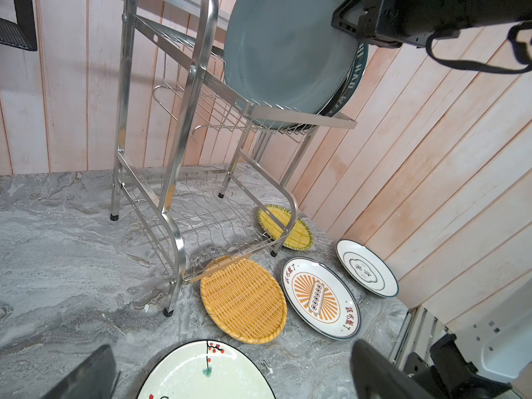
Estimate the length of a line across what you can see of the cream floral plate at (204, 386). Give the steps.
Physical size: about 17.7 cm
Edges: (144, 382), (267, 382)
Apparent size = 267 - 144 = 123 px
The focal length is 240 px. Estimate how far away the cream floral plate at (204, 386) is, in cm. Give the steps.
Depth = focal length * physical size / apparent size = 240 * 17.7 / 123 = 34.5 cm
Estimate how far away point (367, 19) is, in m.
0.237
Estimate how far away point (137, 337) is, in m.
0.356
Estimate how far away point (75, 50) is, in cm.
45.7
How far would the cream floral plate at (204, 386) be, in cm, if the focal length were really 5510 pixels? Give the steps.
Depth = focal length * physical size / apparent size = 5510 * 17.7 / 123 = 792.9 cm
